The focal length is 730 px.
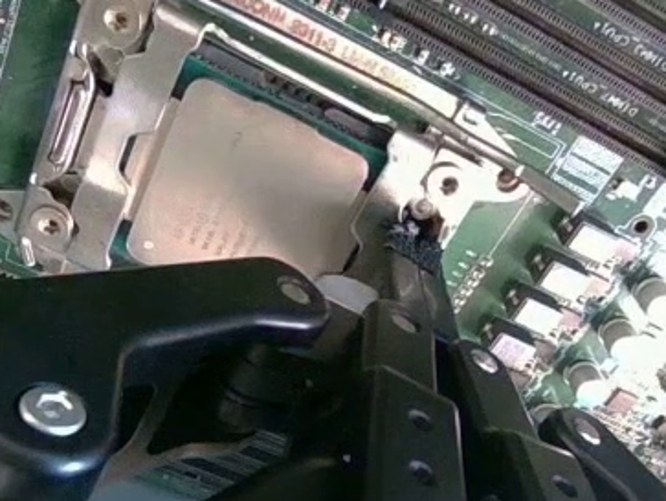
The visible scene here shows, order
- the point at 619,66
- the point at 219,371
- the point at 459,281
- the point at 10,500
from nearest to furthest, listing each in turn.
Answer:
the point at 10,500 < the point at 219,371 < the point at 619,66 < the point at 459,281

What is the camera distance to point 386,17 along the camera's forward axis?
13.7cm

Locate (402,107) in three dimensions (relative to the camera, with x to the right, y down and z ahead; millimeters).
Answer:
(14, -28, 145)

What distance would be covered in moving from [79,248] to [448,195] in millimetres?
78

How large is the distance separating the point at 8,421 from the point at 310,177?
8.6 centimetres

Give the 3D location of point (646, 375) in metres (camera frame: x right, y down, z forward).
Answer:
(0.077, 0.031, 0.175)

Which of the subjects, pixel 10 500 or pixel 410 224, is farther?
pixel 410 224

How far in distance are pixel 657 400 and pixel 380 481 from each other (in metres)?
0.13

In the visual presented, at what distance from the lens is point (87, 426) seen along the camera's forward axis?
2.83 inches

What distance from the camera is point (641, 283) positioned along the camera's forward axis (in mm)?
162

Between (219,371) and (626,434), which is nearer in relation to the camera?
(219,371)

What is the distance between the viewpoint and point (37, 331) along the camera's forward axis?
81 mm

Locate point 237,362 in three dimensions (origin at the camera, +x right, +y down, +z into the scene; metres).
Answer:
(-0.014, 0.017, 0.106)

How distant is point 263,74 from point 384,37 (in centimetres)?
2.4

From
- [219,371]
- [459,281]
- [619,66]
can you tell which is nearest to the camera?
[219,371]

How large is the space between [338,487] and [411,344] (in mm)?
36

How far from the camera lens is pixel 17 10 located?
0.463 feet

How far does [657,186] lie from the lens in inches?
6.02

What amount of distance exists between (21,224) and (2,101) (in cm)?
2.5

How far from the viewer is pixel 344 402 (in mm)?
101

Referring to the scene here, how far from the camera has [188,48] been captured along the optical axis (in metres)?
0.14

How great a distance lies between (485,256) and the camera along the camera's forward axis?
0.529 feet
